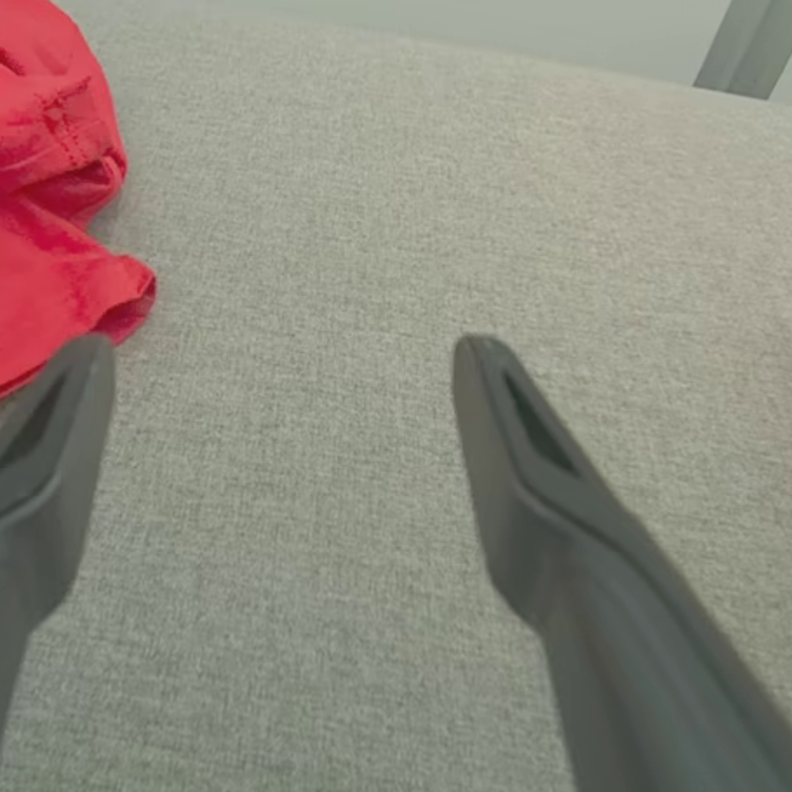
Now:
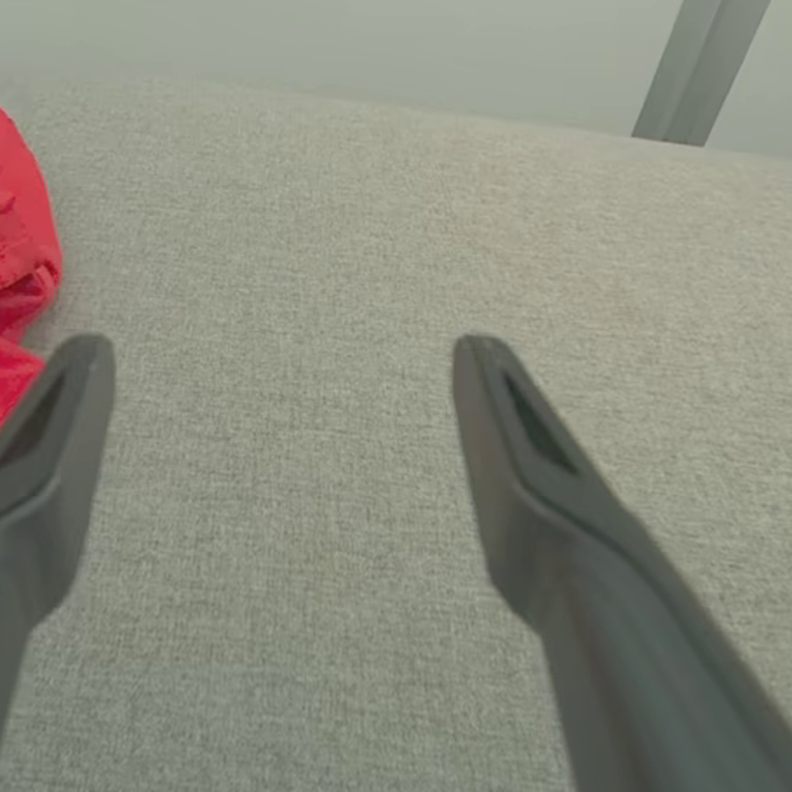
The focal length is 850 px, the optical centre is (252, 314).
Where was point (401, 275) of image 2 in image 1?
[466, 195]
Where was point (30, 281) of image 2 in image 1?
[98, 168]
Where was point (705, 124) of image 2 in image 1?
[771, 76]
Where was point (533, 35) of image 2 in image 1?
out of view
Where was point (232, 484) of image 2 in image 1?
[297, 377]
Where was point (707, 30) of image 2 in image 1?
out of view
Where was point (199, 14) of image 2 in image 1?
out of view
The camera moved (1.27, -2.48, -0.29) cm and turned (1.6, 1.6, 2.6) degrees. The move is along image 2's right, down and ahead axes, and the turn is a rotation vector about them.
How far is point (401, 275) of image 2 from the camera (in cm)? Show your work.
Same point in image 1: (466, 195)
Lens distortion: small
Without the rotation = (466, 195) rotated by (-1.6, -1.6, -2.6) degrees = (435, 211)
Disparity in y = 211 - 275 = -64 px
Pixels from centre = 211 - 314 = -103 px
Depth = (focal length · move down - pixels from centre · move ahead) / disparity = (850 · (-2.48) - (-103) · (-0.29)) / (-64) = (-2108 - 29.87) / (-64) = -2137.87 / (-64) = 33.4 cm
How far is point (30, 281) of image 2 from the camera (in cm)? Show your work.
Same point in image 1: (98, 168)
Lens distortion: small
Without the rotation = (98, 168) rotated by (-1.6, -1.6, -2.6) degrees = (68, 199)
Disparity in y = 199 - 281 = -82 px
Pixels from centre = 199 - 314 = -115 px
Depth = (focal length · move down - pixels from centre · move ahead) / disparity = (850 · (-2.48) - (-115) · (-0.29)) / (-82) = (-2108 - 33.35) / (-82) = -2141.35 / (-82) = 26.1 cm
